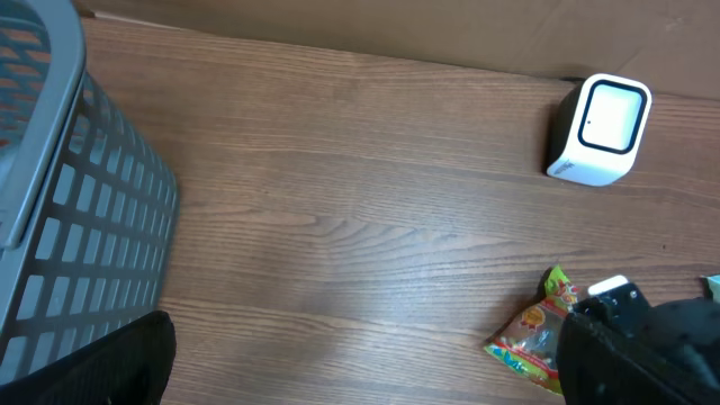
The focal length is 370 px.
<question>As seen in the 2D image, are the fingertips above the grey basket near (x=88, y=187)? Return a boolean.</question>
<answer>False</answer>
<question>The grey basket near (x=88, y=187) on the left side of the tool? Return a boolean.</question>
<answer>True</answer>
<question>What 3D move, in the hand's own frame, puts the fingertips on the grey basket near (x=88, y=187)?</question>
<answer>Left by 0.207 meters; down by 0.037 meters; forward by 0.180 meters</answer>
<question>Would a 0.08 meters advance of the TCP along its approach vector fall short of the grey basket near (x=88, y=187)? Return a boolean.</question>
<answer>True</answer>
